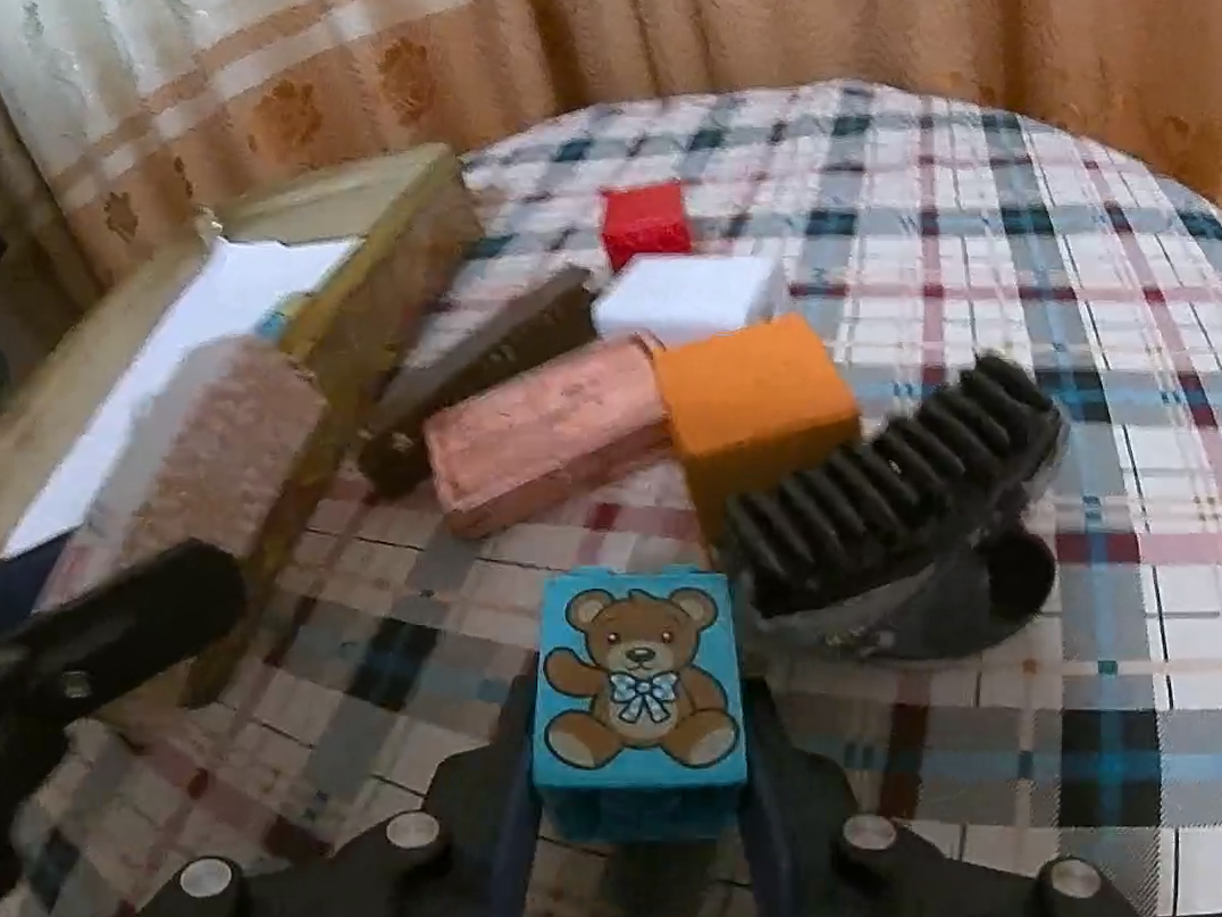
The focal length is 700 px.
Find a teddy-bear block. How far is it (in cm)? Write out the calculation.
Pixel: (641, 716)
Endpoints: (536, 706), (742, 703)
Span in pixels = sqrt((742 - 536)**2 + (706 - 703)**2) = 206 px
Actual span ~ 3.1 cm
Depth = focal length * actual span / span in pixels = 700 * 3.1 / 206 = 10.5 cm
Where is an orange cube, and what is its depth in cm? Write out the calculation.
Pixel: (761, 403)
Endpoints: (675, 450), (849, 389)
Span in pixels = sqrt((849 - 675)**2 + (450 - 389)**2) = 184 px
Actual span ~ 3.8 cm
Depth = focal length * actual span / span in pixels = 700 * 3.8 / 184 = 14.5 cm
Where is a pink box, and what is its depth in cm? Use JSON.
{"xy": [578, 424], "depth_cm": 18.5}
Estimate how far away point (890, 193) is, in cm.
26.2
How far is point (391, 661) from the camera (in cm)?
16.8
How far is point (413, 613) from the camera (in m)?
0.178
